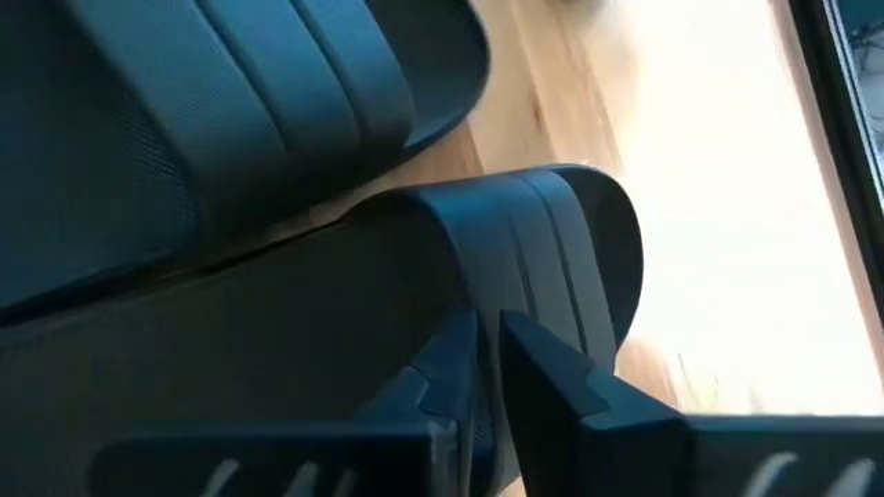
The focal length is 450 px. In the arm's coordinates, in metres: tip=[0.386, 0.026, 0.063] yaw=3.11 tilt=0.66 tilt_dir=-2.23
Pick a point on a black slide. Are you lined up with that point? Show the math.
Black slide: pixel (525, 262)
Going straight down, the gripper lands at: (401, 325)
Error right in the picture ≈ 0.011 m
Error up in the picture ≈ 0.017 m
Picture right, in the arm's axes = (cos(yaw), sin(yaw)) = (cos(3.11), sin(3.11)) = (-1.000, 0.032)
Picture up, in the arm's axes = (-sin(yaw), cos(yaw)) = (-0.032, -1.000)
Move = error right × picture right + error up × picture up = 0.011 × (-1.000, 0.032) + 0.017 × (-0.032, -1.000) = (-0.012, -0.017) m
Goal = tip + move = (0.386, 0.026) + (-0.012, -0.017) = (0.374, 0.009) m
Distance to move = √((-0.012)² + (-0.017)²) = 0.021 m
Lined up (within 0.02 m)? 0.021 ≥ 0.02, so no
